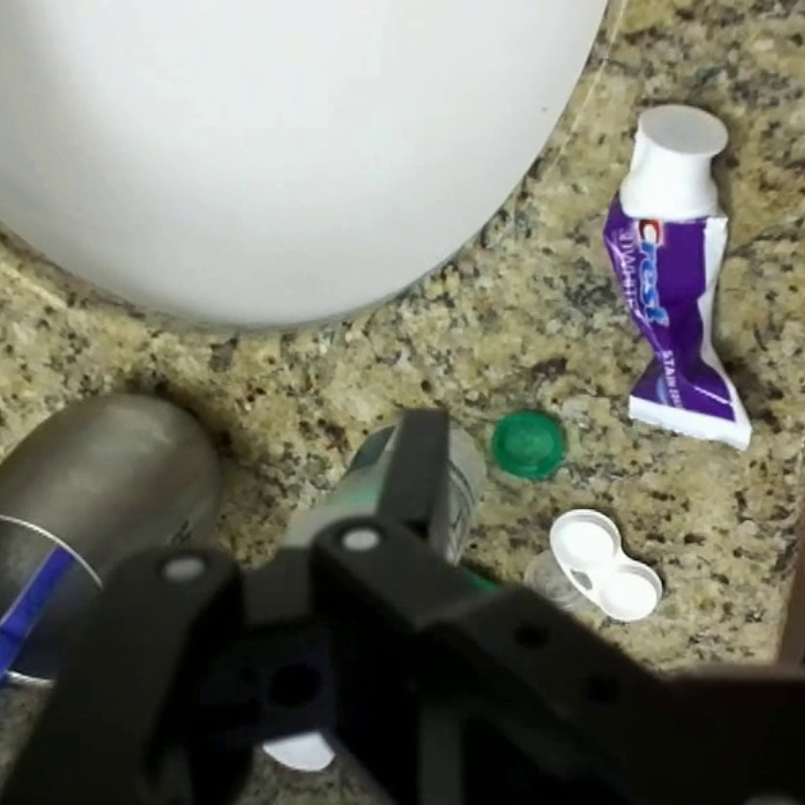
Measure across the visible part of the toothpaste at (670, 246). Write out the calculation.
Actual size ≈ 13.2 cm
Endpoints: (660, 106), (685, 435)
Apparent size = √((685 - 660)² + (435 - 106)²) = 330 px
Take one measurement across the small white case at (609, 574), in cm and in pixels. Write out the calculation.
Actual size ≈ 6.3 cm
Endpoints: (560, 516), (646, 617)
Apparent size = √((646 - 560)² + (617 - 516)²) = 133 px
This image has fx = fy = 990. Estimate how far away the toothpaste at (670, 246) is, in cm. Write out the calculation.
Depth = focal length × actual size / apparent size = 990 × 13.2 / 330 = 39.6 cm
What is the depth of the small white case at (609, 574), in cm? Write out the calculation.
Depth = focal length × actual size / apparent size = 990 × 6.3 / 133 = 46.9 cm
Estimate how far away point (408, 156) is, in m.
0.405
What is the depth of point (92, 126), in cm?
43.5
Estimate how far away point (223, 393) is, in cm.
47.0
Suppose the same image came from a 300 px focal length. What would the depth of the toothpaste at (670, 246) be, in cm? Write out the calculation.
Depth = focal length × actual size / apparent size = 300 × 13.2 / 330 = 12.0 cm
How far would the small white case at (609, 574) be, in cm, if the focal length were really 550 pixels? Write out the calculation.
Depth = focal length × actual size / apparent size = 550 × 6.3 / 133 = 26.1 cm
